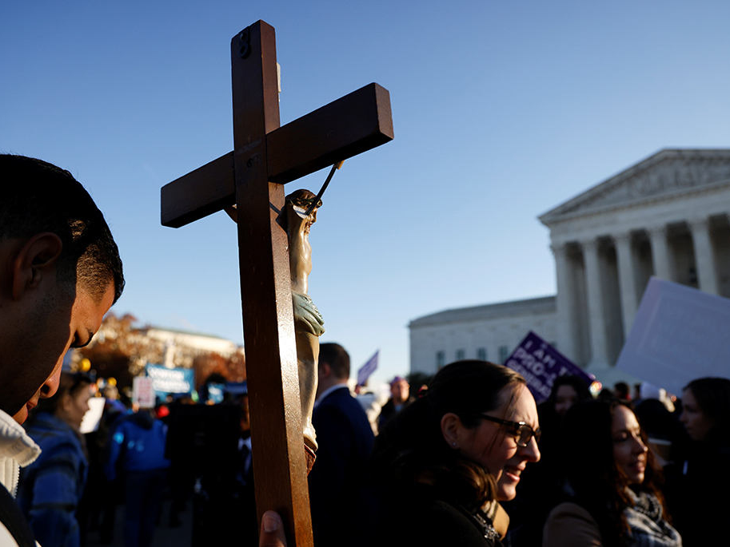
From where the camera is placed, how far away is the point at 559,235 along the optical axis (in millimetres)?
43566

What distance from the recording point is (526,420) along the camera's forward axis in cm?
235

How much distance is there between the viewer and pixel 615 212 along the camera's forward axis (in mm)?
41497

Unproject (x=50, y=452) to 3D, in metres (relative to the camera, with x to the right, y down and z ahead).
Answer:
(-2.09, 1.19, 3.90)

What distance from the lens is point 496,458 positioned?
226 cm

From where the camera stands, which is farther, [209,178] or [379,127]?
[209,178]

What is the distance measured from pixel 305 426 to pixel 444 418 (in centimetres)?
101

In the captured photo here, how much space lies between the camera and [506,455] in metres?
2.27

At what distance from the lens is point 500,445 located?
2.26 m

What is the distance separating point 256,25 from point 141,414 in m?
6.92

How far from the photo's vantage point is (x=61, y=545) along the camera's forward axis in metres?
3.75

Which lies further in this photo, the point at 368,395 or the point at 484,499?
the point at 368,395

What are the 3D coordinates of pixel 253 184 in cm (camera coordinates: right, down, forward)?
(-28, -22, 148)

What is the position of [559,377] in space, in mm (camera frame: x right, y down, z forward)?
(1911, 1023, 5774)

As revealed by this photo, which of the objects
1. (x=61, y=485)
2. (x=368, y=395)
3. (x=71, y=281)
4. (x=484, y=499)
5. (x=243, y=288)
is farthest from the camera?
(x=368, y=395)

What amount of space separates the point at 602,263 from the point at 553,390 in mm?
40573

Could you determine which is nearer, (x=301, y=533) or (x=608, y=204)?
(x=301, y=533)

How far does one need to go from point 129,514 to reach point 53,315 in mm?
6837

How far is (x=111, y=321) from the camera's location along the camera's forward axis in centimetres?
4122

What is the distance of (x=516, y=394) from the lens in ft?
7.78

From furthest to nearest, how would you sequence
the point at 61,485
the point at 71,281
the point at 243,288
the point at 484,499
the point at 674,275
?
the point at 674,275 → the point at 61,485 → the point at 484,499 → the point at 243,288 → the point at 71,281

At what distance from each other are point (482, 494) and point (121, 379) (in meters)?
41.6

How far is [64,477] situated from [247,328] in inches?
128
